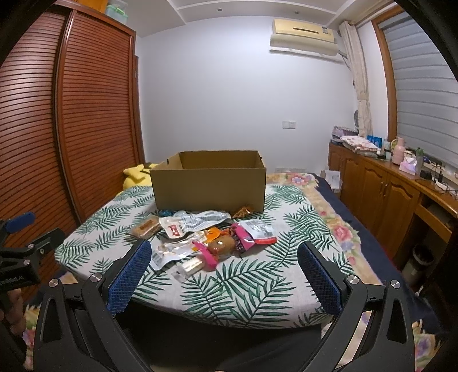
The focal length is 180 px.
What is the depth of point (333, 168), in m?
1.943
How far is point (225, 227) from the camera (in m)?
0.406
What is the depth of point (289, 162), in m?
2.200
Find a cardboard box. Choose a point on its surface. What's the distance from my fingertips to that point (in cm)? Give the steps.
Where the fingertips would meet: at (225, 238), depth ≈ 12.9 cm
Cardboard box: at (196, 181), depth ≈ 44.3 cm
Ahead = object depth - fingertip depth = 44.3 - 12.9 = 31.4 cm
Right of the fingertips ≈ -7.2 cm
Down from the fingertips ≈ -5.7 cm
Total distance = sqrt(ahead^2 + right^2 + down^2) = sqrt(31.4^2 + (-7.2)^2 + (-5.7)^2) = 32.7 cm
